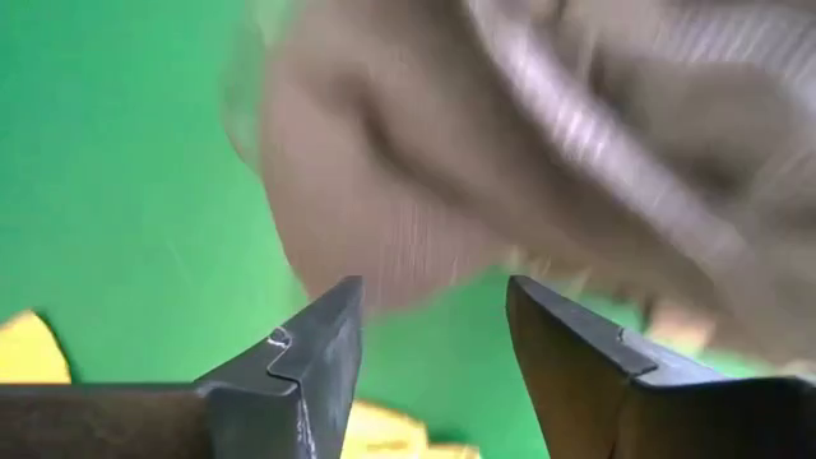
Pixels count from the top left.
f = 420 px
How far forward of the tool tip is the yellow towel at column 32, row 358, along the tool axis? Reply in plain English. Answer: The along-axis distance from the fingertips to the yellow towel at column 32, row 358 works out to 9.9 cm.
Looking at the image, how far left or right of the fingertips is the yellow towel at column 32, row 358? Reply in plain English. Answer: Measured sideways from the fingers, the position of the yellow towel at column 32, row 358 is 22.7 cm to the left.
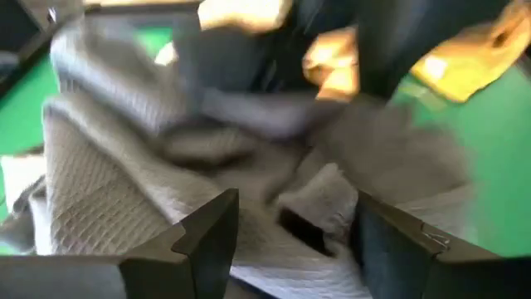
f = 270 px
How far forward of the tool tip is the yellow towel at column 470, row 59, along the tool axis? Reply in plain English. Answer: The along-axis distance from the fingertips to the yellow towel at column 470, row 59 works out to 27.5 cm.
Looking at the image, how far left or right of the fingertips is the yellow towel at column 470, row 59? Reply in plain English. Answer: Measured sideways from the fingers, the position of the yellow towel at column 470, row 59 is 25.6 cm to the right.
